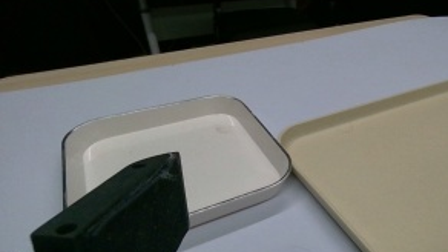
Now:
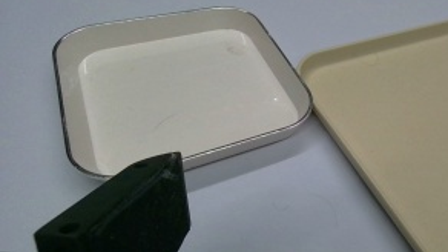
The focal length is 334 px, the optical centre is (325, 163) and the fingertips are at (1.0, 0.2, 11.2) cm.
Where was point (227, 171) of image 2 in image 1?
[215, 231]
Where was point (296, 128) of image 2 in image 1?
[278, 187]
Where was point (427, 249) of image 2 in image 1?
out of view
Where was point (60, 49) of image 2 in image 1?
[69, 140]
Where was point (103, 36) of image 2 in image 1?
[107, 127]
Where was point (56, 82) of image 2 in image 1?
[61, 166]
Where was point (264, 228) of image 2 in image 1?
out of view
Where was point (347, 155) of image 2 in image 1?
[327, 210]
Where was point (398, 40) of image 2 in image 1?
[369, 109]
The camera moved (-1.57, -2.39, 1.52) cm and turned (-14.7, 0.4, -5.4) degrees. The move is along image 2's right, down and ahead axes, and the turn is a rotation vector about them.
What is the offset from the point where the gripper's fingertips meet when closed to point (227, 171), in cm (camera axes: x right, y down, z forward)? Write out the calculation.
Same point in image 1: (215, 231)
Lens distortion: small
Corrected for the turn = (215, 231) rotated by (14.7, -0.4, 5.4) degrees = (212, 134)
Disparity in y = 134 - 171 = -37 px
Pixels from centre = 134 - 163 = -29 px
Depth = (focal length * move down - pixels from centre * move ahead) / disparity = (334 * (-2.39) - (-29) * 1.52) / (-37) = (-798.26 - (-44.08)) / (-37) = -754.18 / (-37) = 20.4 cm
Right of the camera = (x - centre x) * depth / focal length = (227 - 325) * 20.4 / 334 = -6.0 cm
Down from the camera = (y - centre y) * depth / focal length = (171 - 163) * 20.4 / 334 = 0.5 cm
From the fingertips = (right, down, depth) - fingertips = (-6.0, 0.5, 20.4) - (1.0, 0.2, 11.2) = (-7.0, 0.3, 9.2) cm
Between the fingers? no
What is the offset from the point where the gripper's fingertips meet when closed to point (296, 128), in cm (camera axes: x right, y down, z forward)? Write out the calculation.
Same point in image 1: (278, 187)
Lens distortion: small
Corrected for the turn = (278, 187) rotated by (14.7, -0.4, 5.4) degrees = (277, 96)
Disparity in y = 96 - 128 = -32 px
Pixels from centre = 96 - 163 = -67 px
Depth = (focal length * move down - pixels from centre * move ahead) / disparity = (334 * (-2.39) - (-67) * 1.52) / (-32) = (-798.26 - (-101.84)) / (-32) = -696.42 / (-32) = 21.8 cm
Right of the camera = (x - centre x) * depth / focal length = (296 - 325) * 21.8 / 334 = -1.9 cm
Down from the camera = (y - centre y) * depth / focal length = (128 - 163) * 21.8 / 334 = -2.3 cm
From the fingertips = (right, down, depth) - fingertips = (-1.9, -2.3, 21.8) - (1.0, 0.2, 11.2) = (-2.9, -2.5, 10.6) cm
Between the fingers? no
